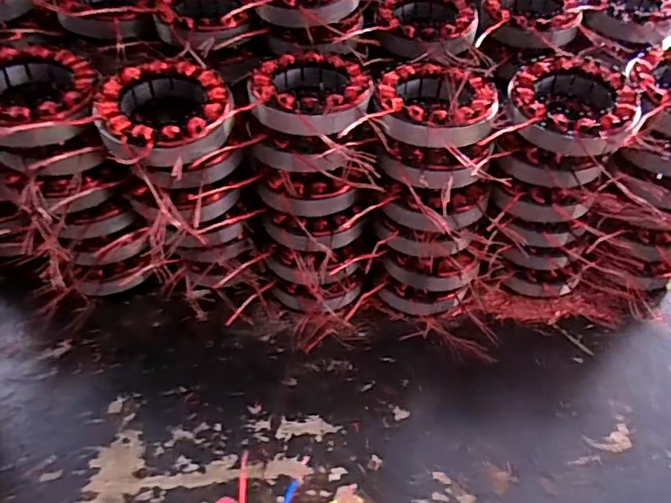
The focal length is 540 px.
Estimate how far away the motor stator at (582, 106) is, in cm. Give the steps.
Endpoints: (508, 106), (640, 106)
Real span: about 9.6 cm
Span in the image = 640 - 508 = 132 px
Depth = focal length * real span / span in the image = 540 * 9.6 / 132 = 39.3 cm
